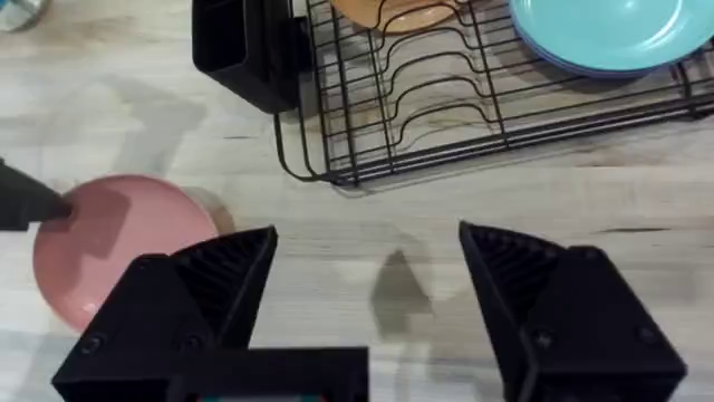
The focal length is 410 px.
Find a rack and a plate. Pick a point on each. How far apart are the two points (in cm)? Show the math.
Rack: at (469, 102), depth ≈ 41.2 cm
Plate: at (113, 239), depth ≈ 41.7 cm
Offset across the image ≈ 38.8 cm
Depth offset = 41.7 - 41.2 = 0.5 cm
Distance = sqrt(offset across the image^2 + depth offset^2) = sqrt(38.8^2 + 0.5^2) = 38.8 cm
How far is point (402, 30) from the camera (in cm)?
43.8
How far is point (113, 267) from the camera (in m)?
0.419
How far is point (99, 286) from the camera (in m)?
0.418
